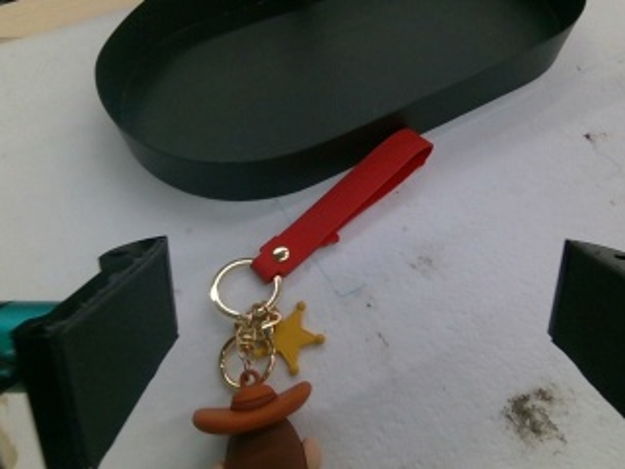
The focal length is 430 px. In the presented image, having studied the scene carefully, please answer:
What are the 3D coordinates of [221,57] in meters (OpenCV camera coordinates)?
(-0.057, -0.111, 0.268)

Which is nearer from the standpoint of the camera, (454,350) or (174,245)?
(454,350)

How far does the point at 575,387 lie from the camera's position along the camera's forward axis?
0.550ft

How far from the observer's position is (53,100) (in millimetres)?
253

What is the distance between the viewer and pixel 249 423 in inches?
5.88

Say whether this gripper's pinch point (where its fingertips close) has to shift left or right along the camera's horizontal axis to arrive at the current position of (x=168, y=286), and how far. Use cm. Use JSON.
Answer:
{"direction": "left", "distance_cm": 4.3}

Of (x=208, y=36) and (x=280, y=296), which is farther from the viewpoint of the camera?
(x=208, y=36)

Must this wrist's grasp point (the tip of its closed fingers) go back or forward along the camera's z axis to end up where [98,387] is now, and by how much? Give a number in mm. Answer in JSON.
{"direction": "back", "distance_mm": 47}

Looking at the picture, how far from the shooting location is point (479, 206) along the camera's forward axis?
0.693ft

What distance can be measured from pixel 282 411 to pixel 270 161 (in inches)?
4.09

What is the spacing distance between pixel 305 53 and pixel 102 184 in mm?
145

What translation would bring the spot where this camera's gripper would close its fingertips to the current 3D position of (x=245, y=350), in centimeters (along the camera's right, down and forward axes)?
(-4.0, 4.1, 6.4)

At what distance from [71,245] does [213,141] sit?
0.088m

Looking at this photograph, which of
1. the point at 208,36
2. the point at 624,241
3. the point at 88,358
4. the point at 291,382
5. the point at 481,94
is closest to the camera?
the point at 88,358

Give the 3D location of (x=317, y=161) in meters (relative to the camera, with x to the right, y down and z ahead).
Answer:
(0.002, -0.035, 0.203)

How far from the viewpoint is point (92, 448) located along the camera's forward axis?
0.209 ft

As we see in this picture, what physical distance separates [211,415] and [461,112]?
200 millimetres

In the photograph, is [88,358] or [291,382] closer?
[88,358]

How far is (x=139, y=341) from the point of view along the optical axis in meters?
0.080

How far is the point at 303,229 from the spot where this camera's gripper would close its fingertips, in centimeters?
8.6

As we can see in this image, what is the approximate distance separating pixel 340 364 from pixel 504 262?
0.090m

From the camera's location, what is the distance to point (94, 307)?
0.066 meters

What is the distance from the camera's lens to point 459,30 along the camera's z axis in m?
0.278

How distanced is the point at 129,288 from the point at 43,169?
19.2 centimetres

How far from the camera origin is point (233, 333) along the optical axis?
18.2 centimetres

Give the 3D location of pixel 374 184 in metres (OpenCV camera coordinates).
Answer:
(0.030, -0.024, 0.204)

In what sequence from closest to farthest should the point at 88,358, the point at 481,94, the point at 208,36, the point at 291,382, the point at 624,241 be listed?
the point at 88,358
the point at 291,382
the point at 624,241
the point at 481,94
the point at 208,36
